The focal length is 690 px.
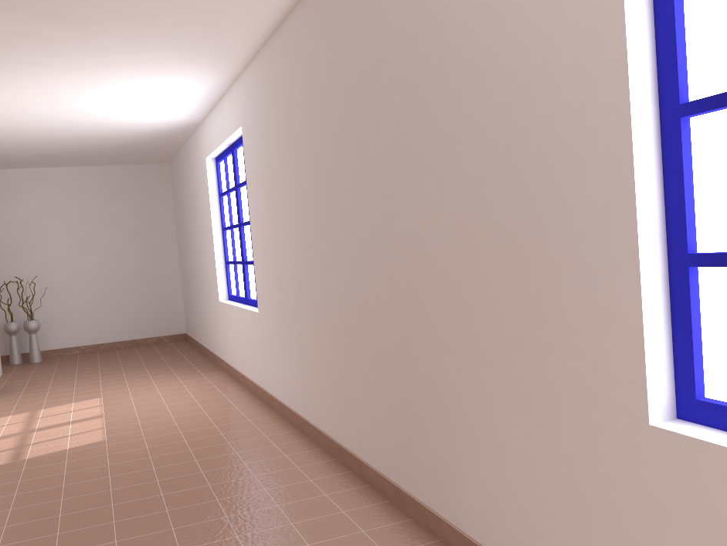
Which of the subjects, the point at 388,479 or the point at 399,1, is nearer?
the point at 399,1

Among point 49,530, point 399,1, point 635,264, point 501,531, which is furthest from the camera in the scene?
point 49,530

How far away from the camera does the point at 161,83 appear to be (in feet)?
16.9

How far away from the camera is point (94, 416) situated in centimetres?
533

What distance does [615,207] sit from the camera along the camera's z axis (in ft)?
5.40

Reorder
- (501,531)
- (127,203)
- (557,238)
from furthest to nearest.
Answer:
1. (127,203)
2. (501,531)
3. (557,238)

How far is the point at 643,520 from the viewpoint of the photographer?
1.65m

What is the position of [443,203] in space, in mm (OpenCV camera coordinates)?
(283, -244, 2422)

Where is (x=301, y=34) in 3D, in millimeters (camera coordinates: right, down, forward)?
(-333, -1283, 3700)

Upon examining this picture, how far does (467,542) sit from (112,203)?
8.06 meters

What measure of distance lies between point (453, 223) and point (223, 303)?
4.64 meters

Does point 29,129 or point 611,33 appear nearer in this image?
point 611,33

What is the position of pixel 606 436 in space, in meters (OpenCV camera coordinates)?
(0.62, 0.42, 1.75)

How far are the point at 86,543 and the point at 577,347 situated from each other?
229 cm

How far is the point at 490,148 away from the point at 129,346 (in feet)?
27.1

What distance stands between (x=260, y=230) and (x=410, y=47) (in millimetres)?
2658

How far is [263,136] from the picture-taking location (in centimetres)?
466

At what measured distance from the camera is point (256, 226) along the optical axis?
5.08m

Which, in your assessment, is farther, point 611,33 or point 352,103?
point 352,103

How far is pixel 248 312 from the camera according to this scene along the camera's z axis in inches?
222

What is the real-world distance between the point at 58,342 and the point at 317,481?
6.81m

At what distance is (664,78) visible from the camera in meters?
1.58

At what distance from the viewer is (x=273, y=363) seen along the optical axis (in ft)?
16.5
